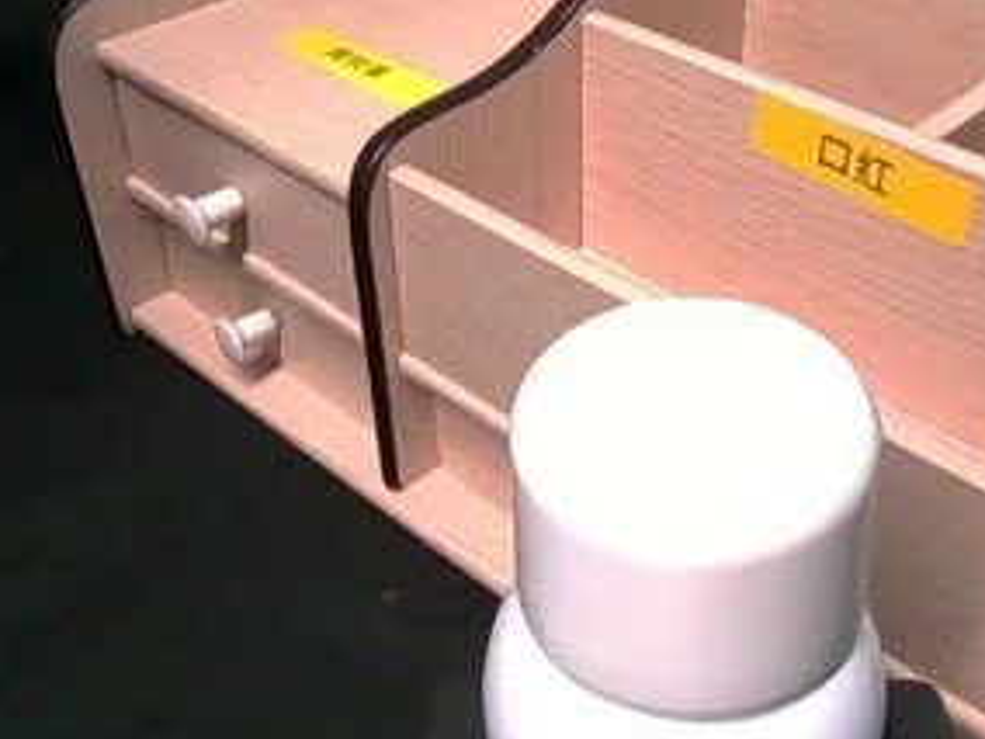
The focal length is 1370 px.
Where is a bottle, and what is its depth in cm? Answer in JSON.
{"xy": [681, 657], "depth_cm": 11.8}
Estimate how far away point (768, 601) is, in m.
0.116
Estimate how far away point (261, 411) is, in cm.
34.4
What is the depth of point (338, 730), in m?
0.270
